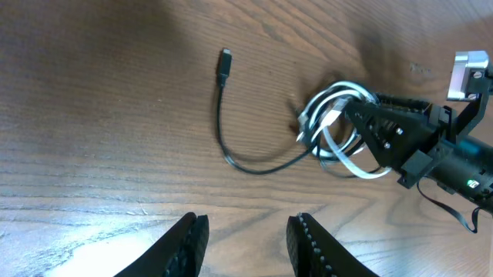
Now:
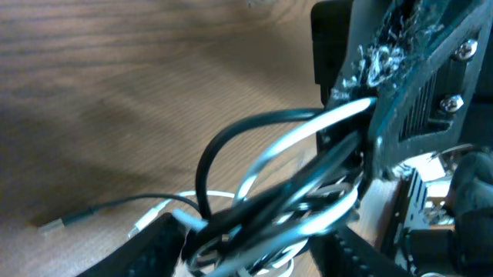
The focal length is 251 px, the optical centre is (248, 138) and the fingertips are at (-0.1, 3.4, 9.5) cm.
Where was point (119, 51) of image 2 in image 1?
[321, 40]
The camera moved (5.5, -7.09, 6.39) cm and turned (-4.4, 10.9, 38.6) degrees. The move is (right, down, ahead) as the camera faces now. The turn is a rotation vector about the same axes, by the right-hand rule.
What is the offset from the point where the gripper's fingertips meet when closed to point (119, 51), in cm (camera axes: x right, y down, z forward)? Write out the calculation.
Same point in image 1: (321, 40)
Lens distortion: small
With the camera's turn undone = (321, 40) rotated by (4.4, -10.9, -38.6) degrees = (192, 10)
Parallax in x = 192 − 119 = 73 px
Pixels from centre = 192 − 248 = -56 px
Depth = (focal length × move right − pixels from centre × move ahead) ÷ parallax = (251 × 5.5 − (-56) × 6.39) ÷ 73 = (1380.5 − (-357.84)) ÷ 73 = 1738.34 ÷ 73 = 23.8 cm
Right of the camera ≈ -12.3 cm
Down from the camera ≈ -8.4 cm
Offset = (right, down, depth) − fingertips = (-12.3, -8.4, 23.8) − (-0.1, 3.4, 9.5) = (-12.2, -11.8, 14.3) cm
Is that point where the fingertips would close? no
